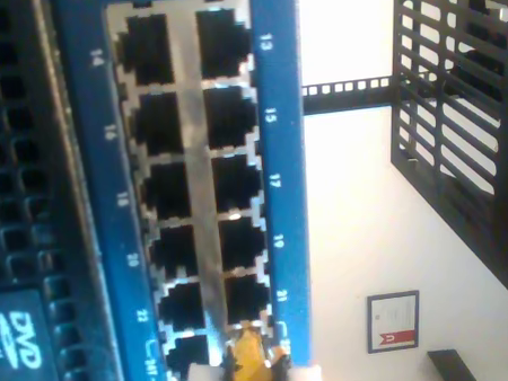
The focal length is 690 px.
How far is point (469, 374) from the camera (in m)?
2.79
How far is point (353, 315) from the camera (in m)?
2.73
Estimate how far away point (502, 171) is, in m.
0.38
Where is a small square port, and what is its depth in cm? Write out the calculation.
Position in the image: (224, 36)
Endpoints: (221, 10), (227, 75)
Span in pixels = sqrt((227 - 221)^2 + (75 - 10)^2) = 65 px
Real span: about 1.2 cm
Distance = focal length * real span / span in pixels = 690 * 1.2 / 65 = 12.7 cm
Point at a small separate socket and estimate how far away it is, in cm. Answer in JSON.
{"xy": [181, 307], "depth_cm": 15.4}
